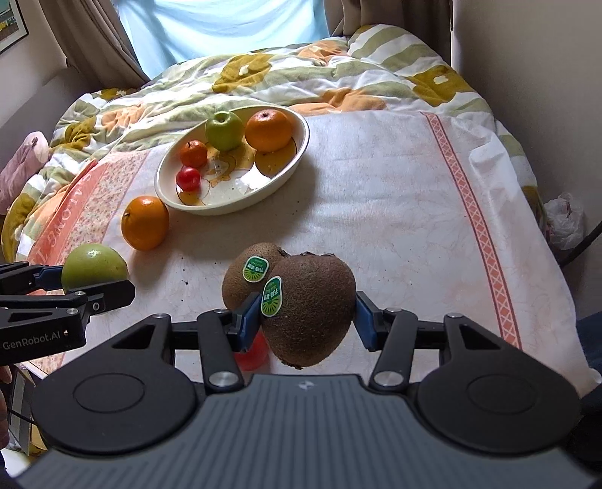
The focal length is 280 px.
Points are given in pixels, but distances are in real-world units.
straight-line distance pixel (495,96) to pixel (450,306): 1032 millimeters.
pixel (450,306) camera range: 197 millimeters.
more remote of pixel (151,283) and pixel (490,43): Pixel (490,43).
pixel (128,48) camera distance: 1129 millimeters.
